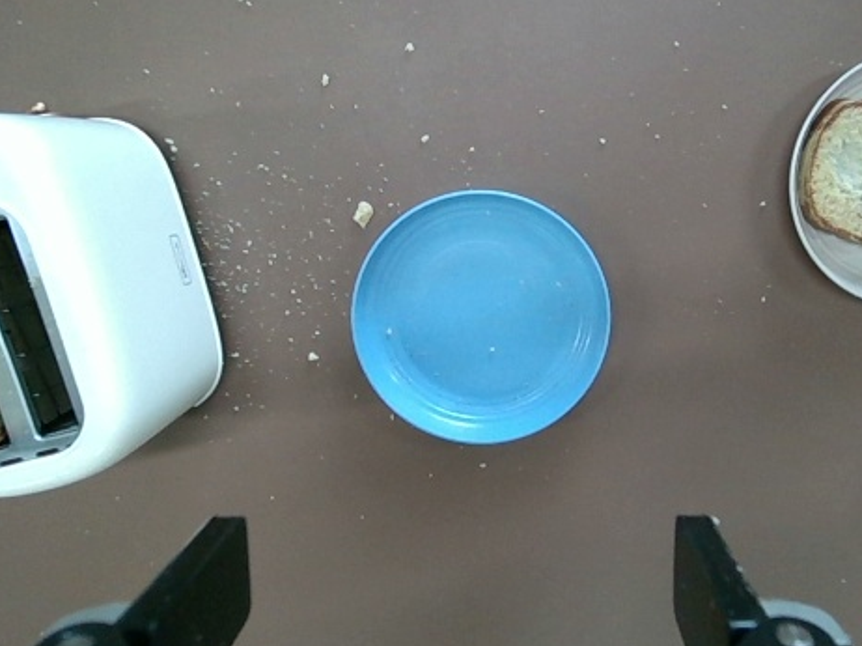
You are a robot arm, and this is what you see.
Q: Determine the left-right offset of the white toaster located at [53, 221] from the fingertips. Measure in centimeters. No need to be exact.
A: To line the gripper up with the white toaster located at [53, 221], it needs to move 25 centimeters to the left.
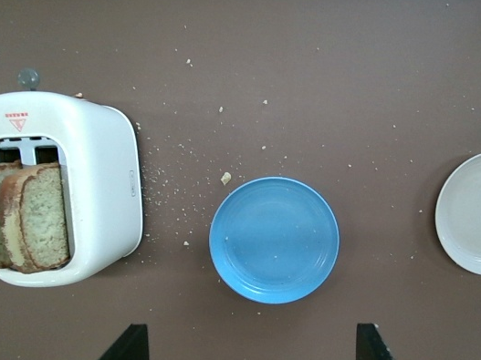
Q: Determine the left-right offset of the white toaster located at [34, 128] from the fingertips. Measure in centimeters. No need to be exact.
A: To line the gripper up with the white toaster located at [34, 128], it needs to move 25 centimeters to the left.
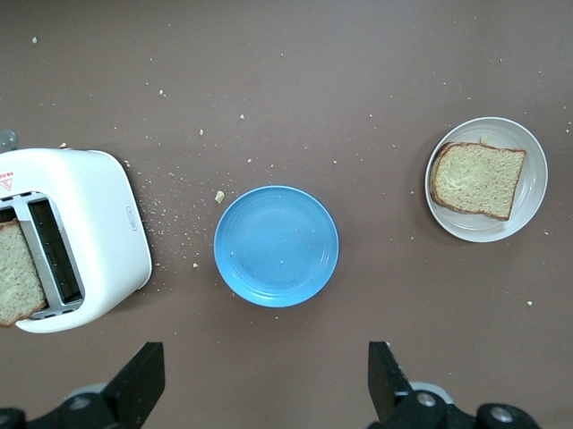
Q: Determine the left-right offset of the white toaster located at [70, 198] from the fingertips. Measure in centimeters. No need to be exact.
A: To line the gripper up with the white toaster located at [70, 198], it needs to move 24 centimeters to the left.
